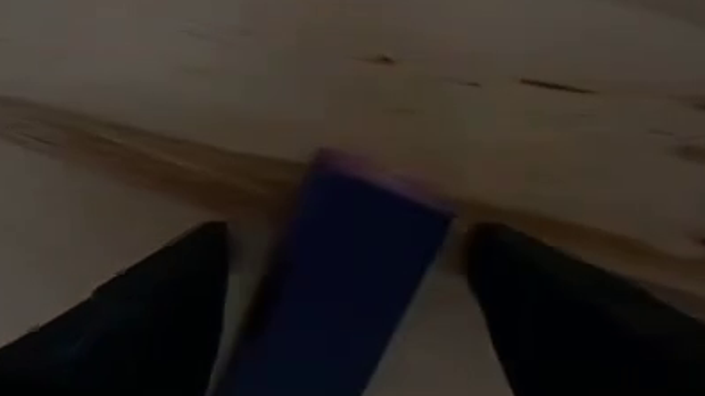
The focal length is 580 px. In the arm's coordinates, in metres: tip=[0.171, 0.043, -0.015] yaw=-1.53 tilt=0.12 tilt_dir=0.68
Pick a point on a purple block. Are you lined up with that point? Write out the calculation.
Purple block: pixel (340, 291)
Spot straight below the gripper: (357, 240)
Offset right in the picture ≈ -0.003 m
Offset up in the picture ≈ -0.002 m
Picture right, in the arm's axes = (cos(yaw), sin(yaw)) = (cos(-1.53), sin(-1.53)) = (0.041, -0.999)
Picture up, in the arm's axes = (-sin(yaw), cos(yaw)) = (0.999, 0.041)
Move = offset right · picture right + offset up · picture up = -0.003 · (0.041, -0.999) + (-0.002) · (0.999, 0.041) = (-0.002, 0.003) m
New position = tip + move = (0.171, 0.043) + (-0.002, 0.003) = (0.169, 0.046) m
Length of the move = √((-0.002)² + 0.003²) = 0.004 m
Lined up (within 0.02 m)? 0.004 < 0.02, so yes
